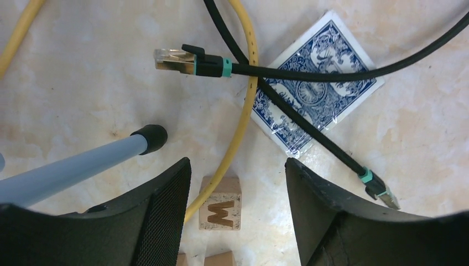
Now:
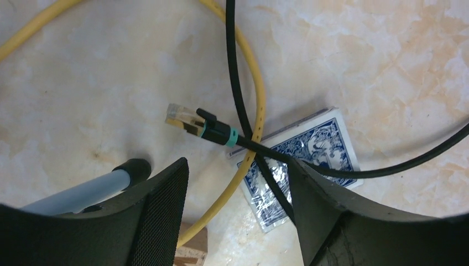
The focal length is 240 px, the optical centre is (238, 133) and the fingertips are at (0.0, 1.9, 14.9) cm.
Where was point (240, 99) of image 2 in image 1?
[227, 32]
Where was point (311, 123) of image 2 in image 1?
[308, 34]
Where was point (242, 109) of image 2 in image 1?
[231, 40]
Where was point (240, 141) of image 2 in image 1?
[236, 68]
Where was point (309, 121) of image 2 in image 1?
[305, 32]
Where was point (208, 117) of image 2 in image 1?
[195, 50]
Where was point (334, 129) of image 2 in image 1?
[335, 32]
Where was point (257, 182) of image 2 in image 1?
[270, 112]
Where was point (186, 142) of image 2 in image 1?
[192, 97]
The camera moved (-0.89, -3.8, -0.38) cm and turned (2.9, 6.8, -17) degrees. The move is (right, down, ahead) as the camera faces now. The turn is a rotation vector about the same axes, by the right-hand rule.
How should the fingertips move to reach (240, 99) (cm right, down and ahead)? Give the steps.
Match in image 1: (227, 32)
Lens distortion: small
Corrected for the turn = (227, 32) rotated by (-2.9, -6.8, 17) degrees = (227, 42)
Disparity in y = 42 - 99 = -57 px
Pixels from centre = 42 - 133 = -91 px
Depth = (focal length * move down - pixels from centre * move ahead) / disparity = (240 * (-3.8) - (-91) * (-0.38)) / (-57) = (-912 - 34.58) / (-57) = -946.58 / (-57) = 16.6 cm
Right of the camera = (x - centre x) * depth / focal length = (240 - 238) * 16.6 / 240 = 0.1 cm
Down from the camera = (y - centre y) * depth / focal length = (99 - 133) * 16.6 / 240 = -2.4 cm
Offset = (right, down, depth) - fingertips = (0.1, -2.4, 16.6) - (0.0, 1.9, 14.9) = (0.1, -4.3, 1.7) cm
If I closed now, would that point be between the fingertips? no
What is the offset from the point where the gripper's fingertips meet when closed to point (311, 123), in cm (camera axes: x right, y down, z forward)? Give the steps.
Match in image 1: (308, 34)
Lens distortion: small
Corrected for the turn = (308, 34) rotated by (-2.9, -6.8, 17) degrees = (300, 70)
Disparity in y = 70 - 123 = -53 px
Pixels from centre = 70 - 133 = -63 px
Depth = (focal length * move down - pixels from centre * move ahead) / disparity = (240 * (-3.8) - (-63) * (-0.38)) / (-53) = (-912 - 23.94) / (-53) = -935.94 / (-53) = 17.7 cm
Right of the camera = (x - centre x) * depth / focal length = (311 - 238) * 17.7 / 240 = 5.4 cm
Down from the camera = (y - centre y) * depth / focal length = (123 - 133) * 17.7 / 240 = -0.7 cm
Offset = (right, down, depth) - fingertips = (5.4, -0.7, 17.7) - (0.0, 1.9, 14.9) = (5.4, -2.6, 2.8) cm
If I closed now, would that point be between the fingertips? no
